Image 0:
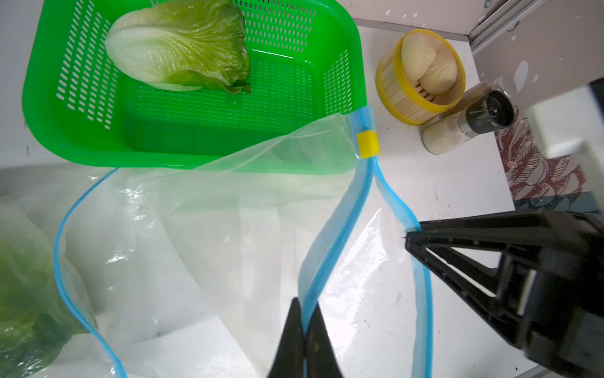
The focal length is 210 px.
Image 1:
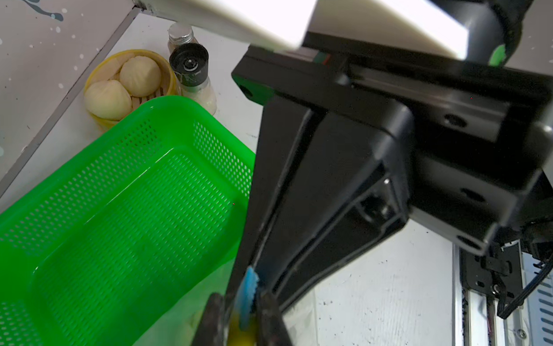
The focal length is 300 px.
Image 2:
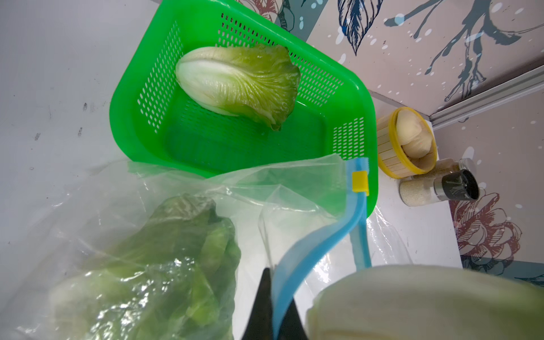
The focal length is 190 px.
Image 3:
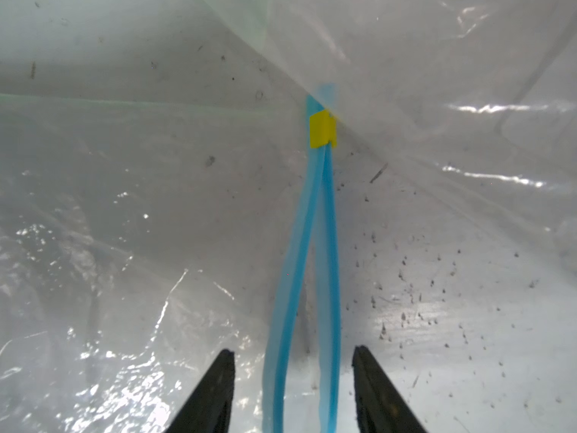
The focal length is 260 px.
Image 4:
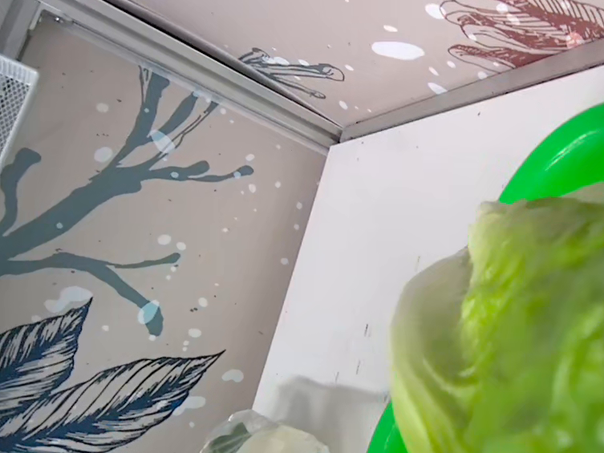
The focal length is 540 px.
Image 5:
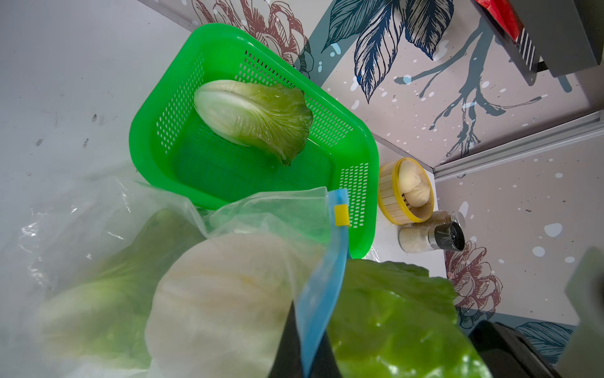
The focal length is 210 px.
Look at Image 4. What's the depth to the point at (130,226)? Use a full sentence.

The z-distance from the camera to the point at (130,226) is 30.3 inches.

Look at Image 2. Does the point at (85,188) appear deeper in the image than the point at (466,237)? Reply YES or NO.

NO.

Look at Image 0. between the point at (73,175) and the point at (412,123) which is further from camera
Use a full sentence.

Of the pair the point at (73,175) and the point at (412,123), the one farther out is the point at (412,123).

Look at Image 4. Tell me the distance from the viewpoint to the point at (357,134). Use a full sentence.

From where the picture was taken, the point at (357,134) is about 29.5 inches away.

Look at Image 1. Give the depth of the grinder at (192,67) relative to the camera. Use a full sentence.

The grinder at (192,67) lies at roughly 17.3 inches from the camera.

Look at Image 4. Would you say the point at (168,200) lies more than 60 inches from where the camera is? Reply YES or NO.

NO.

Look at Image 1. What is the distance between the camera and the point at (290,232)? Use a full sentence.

The photo places the point at (290,232) at a depth of 3.9 inches.

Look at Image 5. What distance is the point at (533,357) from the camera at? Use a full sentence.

The point at (533,357) sits 4.9 inches from the camera.

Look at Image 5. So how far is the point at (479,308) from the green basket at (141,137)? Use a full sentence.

A string stretched from the point at (479,308) to the green basket at (141,137) would measure 34.9 inches.

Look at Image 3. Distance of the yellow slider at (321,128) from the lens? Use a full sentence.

Measured from the camera, the yellow slider at (321,128) is 4.6 inches away.

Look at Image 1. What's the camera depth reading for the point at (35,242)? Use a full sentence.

The point at (35,242) appears at a camera distance of 15.6 inches.

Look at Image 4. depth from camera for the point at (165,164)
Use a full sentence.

Looking through the camera, the point at (165,164) is about 30.9 inches away.

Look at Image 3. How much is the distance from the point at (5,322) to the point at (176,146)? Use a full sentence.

The segment joining the point at (5,322) and the point at (176,146) has a length of 5.6 inches.

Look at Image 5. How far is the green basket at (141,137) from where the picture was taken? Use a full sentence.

Looking through the camera, the green basket at (141,137) is about 8.9 inches away.

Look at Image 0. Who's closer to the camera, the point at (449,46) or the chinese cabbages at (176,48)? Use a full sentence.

Between the point at (449,46) and the chinese cabbages at (176,48), the one more in the foreground is the chinese cabbages at (176,48).

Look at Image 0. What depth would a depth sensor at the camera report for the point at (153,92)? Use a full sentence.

The camera sees the point at (153,92) at a depth of 12.6 inches.

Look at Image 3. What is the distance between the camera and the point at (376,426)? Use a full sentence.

The point at (376,426) lies at roughly 2.8 inches from the camera.

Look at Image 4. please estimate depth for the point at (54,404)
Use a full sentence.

From the lens, the point at (54,404) is about 29.2 inches away.

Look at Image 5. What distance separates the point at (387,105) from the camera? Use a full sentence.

The range from the camera to the point at (387,105) is 23.3 inches.

